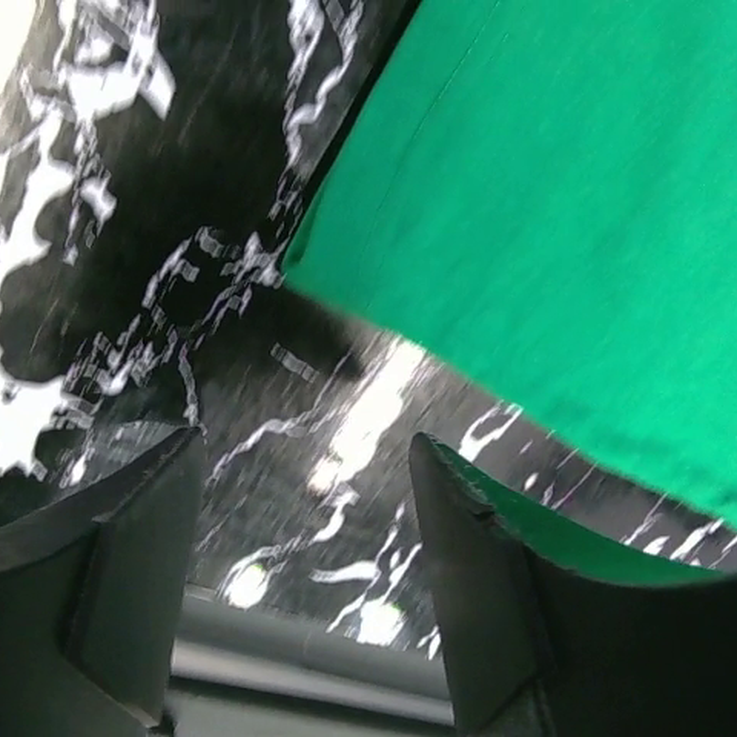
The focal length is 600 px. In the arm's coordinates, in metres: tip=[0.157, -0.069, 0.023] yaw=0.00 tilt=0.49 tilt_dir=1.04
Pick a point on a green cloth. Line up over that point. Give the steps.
Green cloth: at (559, 200)
Spot straight below the gripper: (290, 417)
Gap right in the picture ≈ 0.070 m
Gap up in the picture ≈ 0.058 m
Picture right, in the arm's axes = (cos(yaw), sin(yaw)) = (cos(0.00), sin(0.00)) = (1.000, 0.000)
Picture up, in the arm's axes = (-sin(yaw), cos(yaw)) = (0.000, 1.000)
Move = gap right * picture right + gap up * picture up = 0.070 * (1.000, 0.000) + 0.058 * (0.000, 1.000) = (0.070, 0.058) m
New position = tip + move = (0.157, -0.069) + (0.070, 0.058) = (0.227, -0.011) m
Length of the move = sqrt(0.070^2 + 0.058^2) = 0.091 m
Lined up before moving (within 0.02 m)? 0.091 >= 0.02, so no
